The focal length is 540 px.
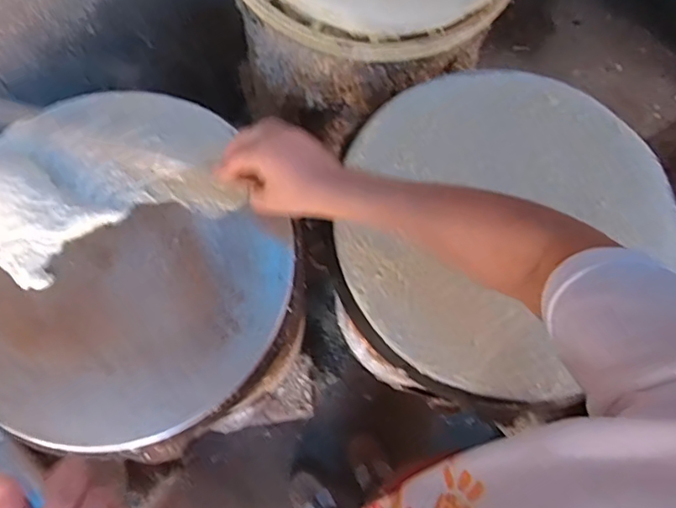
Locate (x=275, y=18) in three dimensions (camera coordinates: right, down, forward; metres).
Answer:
(-0.078, -0.292, 0.674)

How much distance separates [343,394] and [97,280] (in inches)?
37.49

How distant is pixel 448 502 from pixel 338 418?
1073 millimetres

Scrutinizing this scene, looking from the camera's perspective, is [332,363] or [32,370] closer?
[32,370]

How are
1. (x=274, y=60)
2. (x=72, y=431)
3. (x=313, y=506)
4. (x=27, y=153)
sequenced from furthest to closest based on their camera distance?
(x=313, y=506), (x=274, y=60), (x=27, y=153), (x=72, y=431)

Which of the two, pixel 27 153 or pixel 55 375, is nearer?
pixel 55 375

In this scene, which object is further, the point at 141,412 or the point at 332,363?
the point at 332,363

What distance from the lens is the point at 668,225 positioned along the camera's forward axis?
606mm

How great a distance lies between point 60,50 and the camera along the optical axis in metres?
0.904

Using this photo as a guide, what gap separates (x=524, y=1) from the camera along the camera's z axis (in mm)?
1718

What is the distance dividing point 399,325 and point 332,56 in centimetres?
34.9

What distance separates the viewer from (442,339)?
0.562 meters

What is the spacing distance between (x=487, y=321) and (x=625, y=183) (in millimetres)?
227

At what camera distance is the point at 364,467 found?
1.307 m

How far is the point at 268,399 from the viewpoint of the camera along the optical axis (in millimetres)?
1013

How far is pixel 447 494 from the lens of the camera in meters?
0.349

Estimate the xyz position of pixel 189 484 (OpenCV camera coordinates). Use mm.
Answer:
(-367, 569, 1327)

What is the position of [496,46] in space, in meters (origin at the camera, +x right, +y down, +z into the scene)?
(0.493, -0.644, 1.708)

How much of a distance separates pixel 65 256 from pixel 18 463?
27.5cm

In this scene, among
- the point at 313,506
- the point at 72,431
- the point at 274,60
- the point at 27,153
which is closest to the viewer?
the point at 72,431

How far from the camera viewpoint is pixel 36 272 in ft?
1.790

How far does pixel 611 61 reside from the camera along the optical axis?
1733 mm

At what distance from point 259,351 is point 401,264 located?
0.172m
